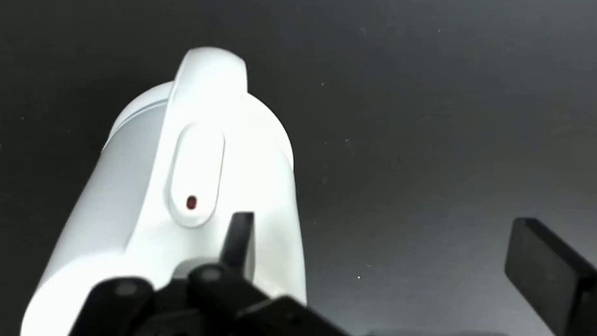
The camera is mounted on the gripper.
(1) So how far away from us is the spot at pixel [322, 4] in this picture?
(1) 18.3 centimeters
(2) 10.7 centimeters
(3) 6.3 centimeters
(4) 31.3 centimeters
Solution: 4
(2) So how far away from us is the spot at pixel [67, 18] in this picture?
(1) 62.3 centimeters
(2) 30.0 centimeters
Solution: 2
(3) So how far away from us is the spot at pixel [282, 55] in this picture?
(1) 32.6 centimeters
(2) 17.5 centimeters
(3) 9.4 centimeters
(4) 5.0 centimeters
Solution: 1
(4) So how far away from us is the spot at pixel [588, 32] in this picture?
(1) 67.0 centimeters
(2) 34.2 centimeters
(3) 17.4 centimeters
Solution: 2
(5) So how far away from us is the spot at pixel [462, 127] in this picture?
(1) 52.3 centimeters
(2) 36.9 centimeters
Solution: 2
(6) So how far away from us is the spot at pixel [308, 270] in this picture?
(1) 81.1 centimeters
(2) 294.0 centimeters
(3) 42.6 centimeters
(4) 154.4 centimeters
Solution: 3
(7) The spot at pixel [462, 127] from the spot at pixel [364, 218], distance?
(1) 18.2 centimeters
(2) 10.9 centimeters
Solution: 2
